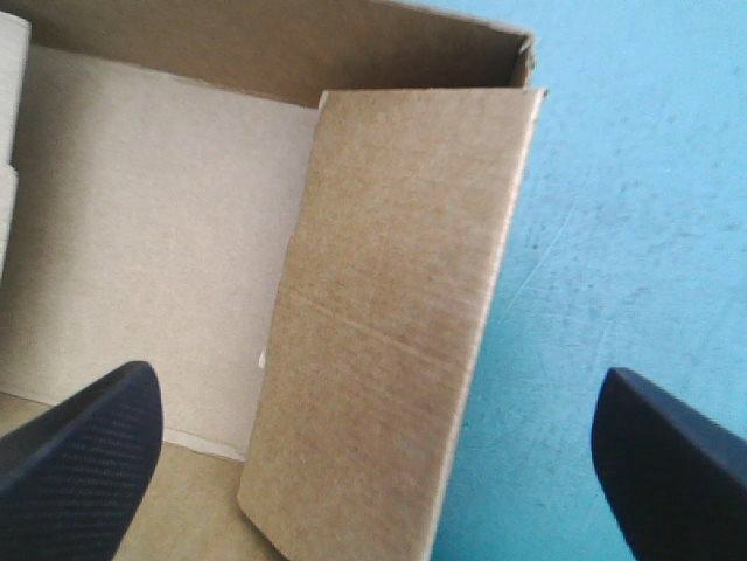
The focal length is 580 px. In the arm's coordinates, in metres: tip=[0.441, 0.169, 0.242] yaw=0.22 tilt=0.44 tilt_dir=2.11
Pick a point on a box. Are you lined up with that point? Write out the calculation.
Box: at (269, 189)
Spot straight below the gripper: (401, 367)
Error right in the image ≈ -0.075 m
Error up in the image ≈ 0.071 m
Image right, in the arm's axes = (cos(yaw), sin(yaw)) = (cos(0.22), sin(0.22)) = (0.976, 0.218)
Image up, in the arm's axes = (-sin(yaw), cos(yaw)) = (-0.218, 0.976)
Move = error right × image right + error up × image up = -0.075 × (0.976, 0.218) + 0.071 × (-0.218, 0.976) = (-0.089, 0.053) m
New position = tip + move = (0.441, 0.169) + (-0.089, 0.053) = (0.352, 0.222) m
Length of the move = √((-0.089)² + 0.053²) = 0.104 m
Lined up (within 0.02 m)? 0.104 ≥ 0.02, so no
